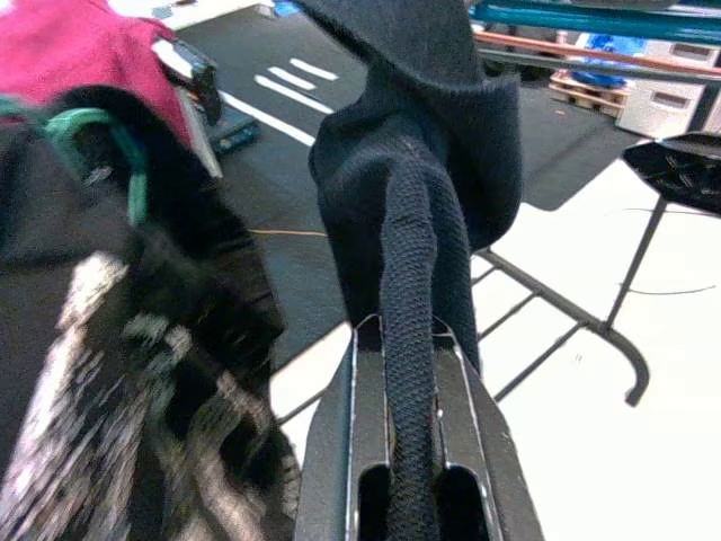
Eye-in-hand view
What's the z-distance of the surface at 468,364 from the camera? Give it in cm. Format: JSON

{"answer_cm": 7.8}

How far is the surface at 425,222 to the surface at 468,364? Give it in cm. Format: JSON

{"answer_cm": 2.7}

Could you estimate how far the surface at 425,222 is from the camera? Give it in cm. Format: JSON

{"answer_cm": 8.6}

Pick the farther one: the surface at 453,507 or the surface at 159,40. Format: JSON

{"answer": "surface at 159,40"}

